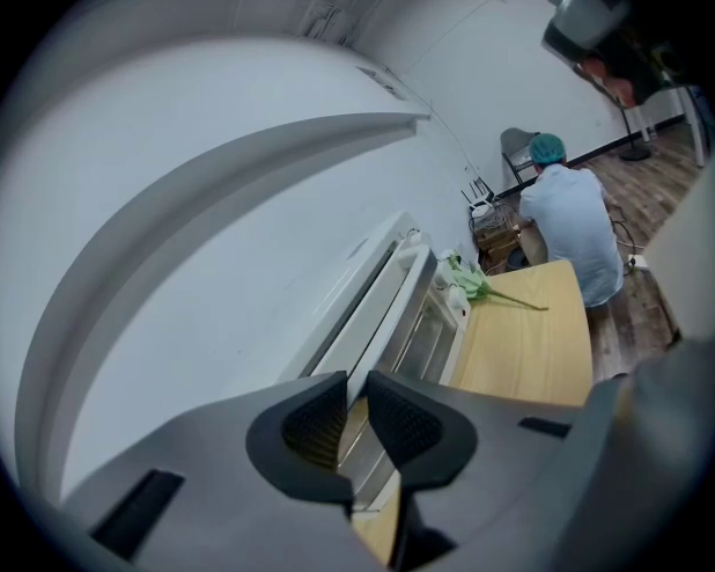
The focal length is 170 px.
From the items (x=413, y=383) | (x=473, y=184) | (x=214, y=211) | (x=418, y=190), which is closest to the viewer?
(x=413, y=383)

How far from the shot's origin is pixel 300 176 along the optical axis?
2.122ft

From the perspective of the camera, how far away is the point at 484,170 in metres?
1.81

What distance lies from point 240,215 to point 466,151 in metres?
2.73

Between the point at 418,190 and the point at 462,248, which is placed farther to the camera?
the point at 462,248

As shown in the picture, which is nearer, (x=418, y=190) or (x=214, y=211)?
(x=214, y=211)

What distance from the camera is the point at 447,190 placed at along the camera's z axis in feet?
4.69

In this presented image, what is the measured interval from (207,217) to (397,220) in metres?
0.59

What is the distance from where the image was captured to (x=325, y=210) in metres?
0.68

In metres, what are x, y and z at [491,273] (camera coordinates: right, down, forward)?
(1.170, -0.105, 1.314)

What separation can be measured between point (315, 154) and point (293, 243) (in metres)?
0.50

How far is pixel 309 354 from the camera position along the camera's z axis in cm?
15.6

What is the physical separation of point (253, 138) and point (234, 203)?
229 millimetres

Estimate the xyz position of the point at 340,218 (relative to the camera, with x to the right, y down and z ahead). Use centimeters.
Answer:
(-7.1, -28.9, 71.3)

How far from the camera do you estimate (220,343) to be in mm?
408

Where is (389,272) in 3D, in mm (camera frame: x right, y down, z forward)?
(33, -14, 182)

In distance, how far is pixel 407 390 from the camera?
77 millimetres

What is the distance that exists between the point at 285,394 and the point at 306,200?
28.08 inches

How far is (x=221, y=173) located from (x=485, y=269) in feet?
6.26

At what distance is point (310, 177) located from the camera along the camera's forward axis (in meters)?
0.67

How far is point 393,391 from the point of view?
80mm

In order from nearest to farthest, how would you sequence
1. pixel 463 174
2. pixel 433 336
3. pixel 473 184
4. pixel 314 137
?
pixel 433 336
pixel 314 137
pixel 473 184
pixel 463 174

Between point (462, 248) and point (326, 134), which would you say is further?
point (462, 248)
